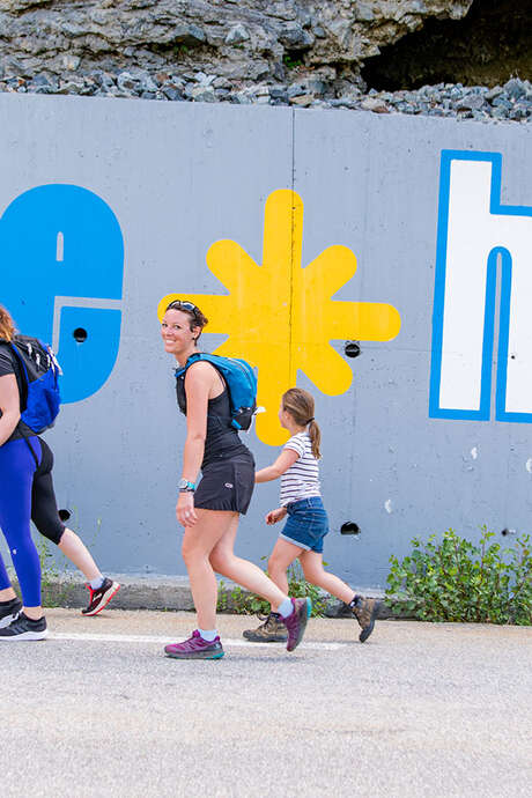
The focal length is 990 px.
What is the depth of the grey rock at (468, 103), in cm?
776.6
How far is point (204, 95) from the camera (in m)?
7.68
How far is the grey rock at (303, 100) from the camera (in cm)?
799.6
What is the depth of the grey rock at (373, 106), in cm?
779.3
